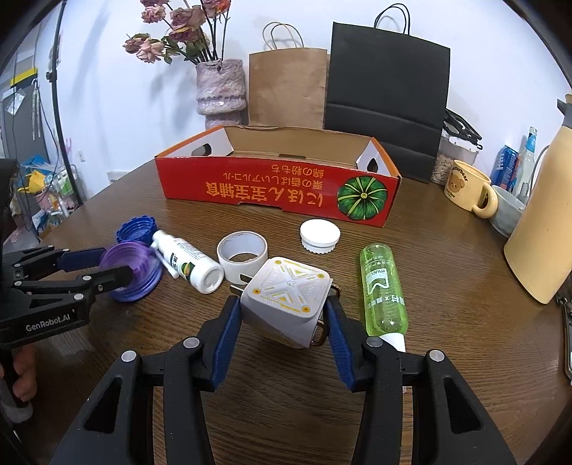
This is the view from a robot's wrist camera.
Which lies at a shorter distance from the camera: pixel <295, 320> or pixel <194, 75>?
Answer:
pixel <295, 320>
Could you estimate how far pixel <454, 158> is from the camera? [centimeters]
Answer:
about 34.0 cm
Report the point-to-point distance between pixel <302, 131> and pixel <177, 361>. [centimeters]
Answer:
about 43.7 cm
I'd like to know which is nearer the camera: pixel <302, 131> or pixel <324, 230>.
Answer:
pixel <324, 230>
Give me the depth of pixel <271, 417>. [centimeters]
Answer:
about 10.3 cm
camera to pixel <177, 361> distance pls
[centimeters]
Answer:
about 6.1 cm
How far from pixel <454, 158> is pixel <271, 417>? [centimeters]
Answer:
about 53.2 cm
